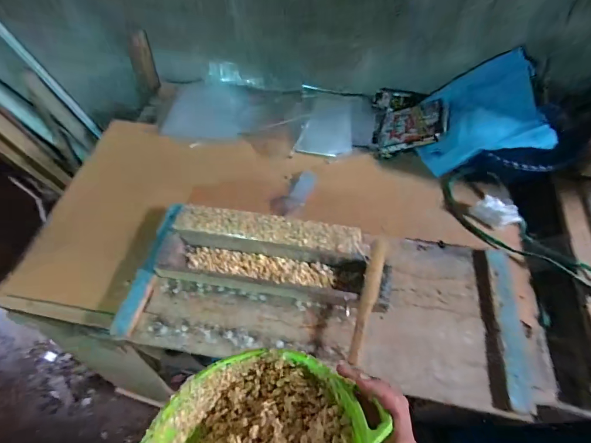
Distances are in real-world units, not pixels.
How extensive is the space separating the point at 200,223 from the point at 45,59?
94.6 cm

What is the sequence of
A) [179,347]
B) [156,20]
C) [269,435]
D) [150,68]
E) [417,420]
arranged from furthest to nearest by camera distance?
[150,68] → [156,20] → [179,347] → [417,420] → [269,435]

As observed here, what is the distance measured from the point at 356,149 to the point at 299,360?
0.607 m

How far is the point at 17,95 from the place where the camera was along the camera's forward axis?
122.2 cm

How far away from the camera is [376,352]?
557 mm

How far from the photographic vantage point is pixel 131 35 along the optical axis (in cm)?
93.6

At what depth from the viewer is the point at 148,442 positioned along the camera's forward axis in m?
0.310

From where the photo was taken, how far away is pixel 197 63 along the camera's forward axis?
3.219 feet

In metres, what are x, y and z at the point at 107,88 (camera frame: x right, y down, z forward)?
(-0.701, -0.494, 1.237)

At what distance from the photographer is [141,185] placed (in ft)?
3.027

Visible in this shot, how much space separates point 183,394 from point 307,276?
1.044ft

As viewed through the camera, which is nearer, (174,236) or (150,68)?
(174,236)

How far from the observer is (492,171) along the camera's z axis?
727 millimetres

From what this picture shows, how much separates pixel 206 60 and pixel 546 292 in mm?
1010

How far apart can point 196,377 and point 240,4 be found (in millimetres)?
841

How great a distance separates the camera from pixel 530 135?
66.1 cm

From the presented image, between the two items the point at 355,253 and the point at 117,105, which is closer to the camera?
the point at 355,253

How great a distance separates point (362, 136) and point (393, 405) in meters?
0.694

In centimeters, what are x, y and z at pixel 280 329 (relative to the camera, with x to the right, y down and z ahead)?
(-2.6, 19.1, 58.6)

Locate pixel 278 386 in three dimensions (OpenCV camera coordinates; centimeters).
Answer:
(-1.9, 18.4, 37.2)

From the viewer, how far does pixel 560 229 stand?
2.296 feet

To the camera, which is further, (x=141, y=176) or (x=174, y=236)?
(x=141, y=176)

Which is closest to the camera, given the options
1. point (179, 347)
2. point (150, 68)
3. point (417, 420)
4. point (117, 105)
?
point (417, 420)
